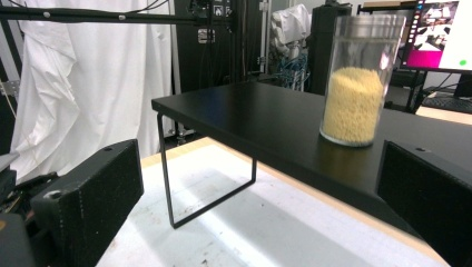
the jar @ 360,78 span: 0.10 m
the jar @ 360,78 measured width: 0.04 m
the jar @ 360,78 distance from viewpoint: 0.18 m
